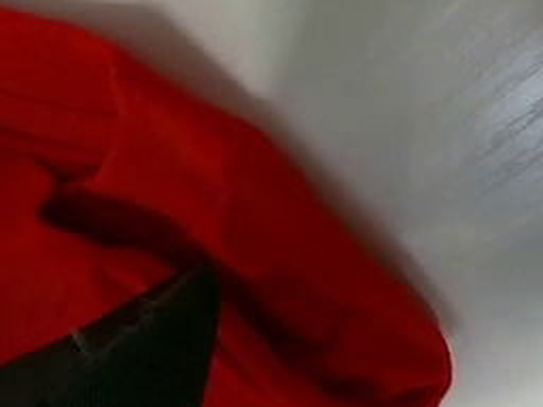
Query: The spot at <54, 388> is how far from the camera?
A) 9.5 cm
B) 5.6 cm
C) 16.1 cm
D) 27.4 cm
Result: A
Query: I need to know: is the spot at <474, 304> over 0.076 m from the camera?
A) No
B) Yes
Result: B
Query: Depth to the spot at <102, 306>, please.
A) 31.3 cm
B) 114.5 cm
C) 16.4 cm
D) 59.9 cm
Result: C
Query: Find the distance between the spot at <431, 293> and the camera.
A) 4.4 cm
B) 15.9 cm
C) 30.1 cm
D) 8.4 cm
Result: B
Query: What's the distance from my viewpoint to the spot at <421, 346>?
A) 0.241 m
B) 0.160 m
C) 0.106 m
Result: B
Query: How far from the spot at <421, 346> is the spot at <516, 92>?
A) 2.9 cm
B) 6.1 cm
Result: B
